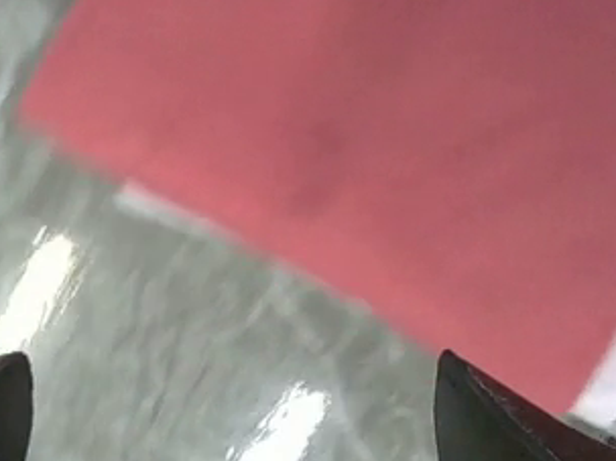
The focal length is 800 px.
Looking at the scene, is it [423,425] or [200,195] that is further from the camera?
[423,425]

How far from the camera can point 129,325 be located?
1.180 feet

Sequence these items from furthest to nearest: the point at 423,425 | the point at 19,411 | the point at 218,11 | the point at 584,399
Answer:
the point at 423,425
the point at 584,399
the point at 218,11
the point at 19,411

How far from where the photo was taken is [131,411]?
366 millimetres

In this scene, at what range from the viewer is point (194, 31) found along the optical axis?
298 millimetres

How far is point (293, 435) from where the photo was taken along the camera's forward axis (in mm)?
373

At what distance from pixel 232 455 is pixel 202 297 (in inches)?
3.09

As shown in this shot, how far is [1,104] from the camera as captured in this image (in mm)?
341

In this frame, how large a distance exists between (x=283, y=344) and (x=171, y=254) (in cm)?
6.5

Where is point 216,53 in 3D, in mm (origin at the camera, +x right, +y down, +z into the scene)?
(-34, -65, 298)

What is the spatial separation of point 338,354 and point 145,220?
107 millimetres

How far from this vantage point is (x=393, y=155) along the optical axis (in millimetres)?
304

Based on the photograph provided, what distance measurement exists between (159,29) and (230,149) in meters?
0.051

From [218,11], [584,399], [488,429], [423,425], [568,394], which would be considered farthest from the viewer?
[423,425]

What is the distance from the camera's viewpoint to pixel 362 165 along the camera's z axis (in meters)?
0.307

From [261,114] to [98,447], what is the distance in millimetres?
180

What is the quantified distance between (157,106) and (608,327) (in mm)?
195

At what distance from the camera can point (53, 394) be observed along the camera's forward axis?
1.190 ft

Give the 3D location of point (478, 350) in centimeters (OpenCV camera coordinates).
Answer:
(6.7, 4.8, 31.7)

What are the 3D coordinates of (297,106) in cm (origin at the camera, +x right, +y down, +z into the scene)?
(-0.4, -4.6, 30.2)

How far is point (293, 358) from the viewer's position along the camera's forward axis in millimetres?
367

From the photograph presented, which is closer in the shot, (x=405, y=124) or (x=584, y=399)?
(x=405, y=124)

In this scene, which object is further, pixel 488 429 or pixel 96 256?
pixel 96 256
